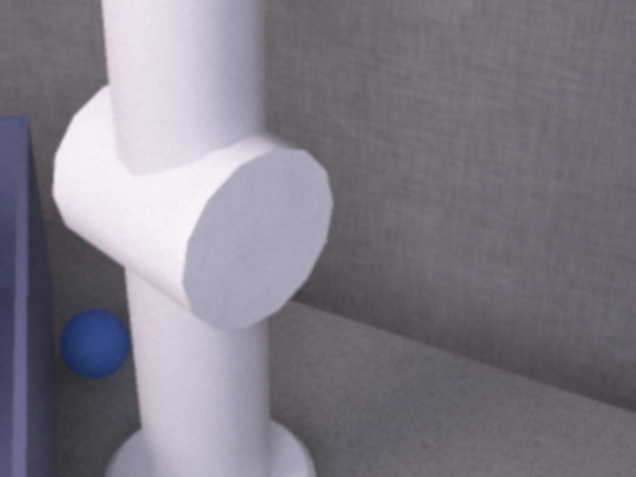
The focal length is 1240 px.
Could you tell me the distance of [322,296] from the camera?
40.63 inches

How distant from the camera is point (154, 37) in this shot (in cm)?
43.9

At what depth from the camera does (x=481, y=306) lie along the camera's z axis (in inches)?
37.68

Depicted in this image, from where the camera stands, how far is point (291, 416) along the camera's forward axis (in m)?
0.68

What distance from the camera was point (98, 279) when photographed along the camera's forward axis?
0.79 m

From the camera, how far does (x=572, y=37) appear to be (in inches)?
31.88

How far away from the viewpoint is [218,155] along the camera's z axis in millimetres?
464
